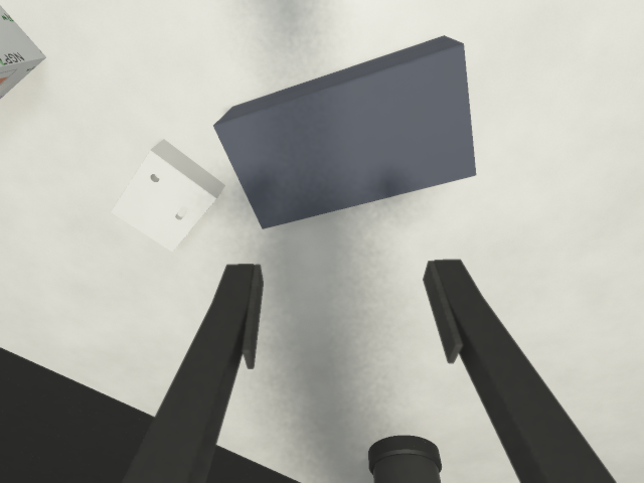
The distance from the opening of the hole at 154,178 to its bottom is 7 millimeters.
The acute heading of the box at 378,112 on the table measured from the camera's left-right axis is 18 degrees.
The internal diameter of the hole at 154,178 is 6 millimeters.
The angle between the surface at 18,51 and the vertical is 0 degrees.
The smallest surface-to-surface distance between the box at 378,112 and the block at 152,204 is 30 millimeters.
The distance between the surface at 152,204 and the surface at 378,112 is 168 millimeters.
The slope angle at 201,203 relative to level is 0 degrees.
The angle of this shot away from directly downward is 34 degrees.
